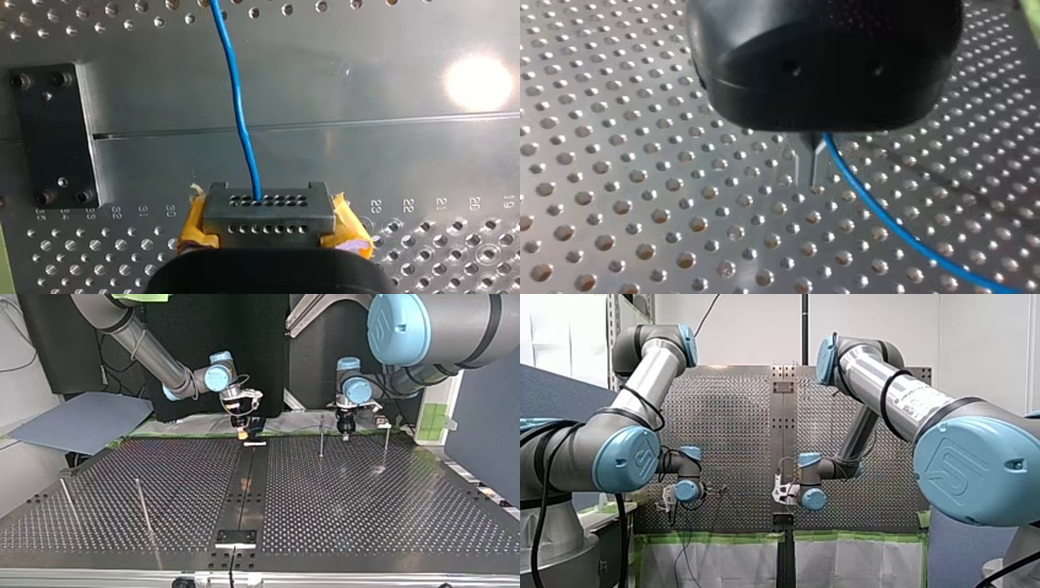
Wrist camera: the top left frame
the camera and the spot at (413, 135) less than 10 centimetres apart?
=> no
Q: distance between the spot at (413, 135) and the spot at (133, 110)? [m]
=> 0.181 metres
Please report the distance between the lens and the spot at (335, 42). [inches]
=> 8.7 inches
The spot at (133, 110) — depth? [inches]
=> 9.7 inches
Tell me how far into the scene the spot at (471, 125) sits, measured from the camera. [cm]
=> 22.3 centimetres
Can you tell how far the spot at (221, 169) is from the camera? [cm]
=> 24.8 centimetres
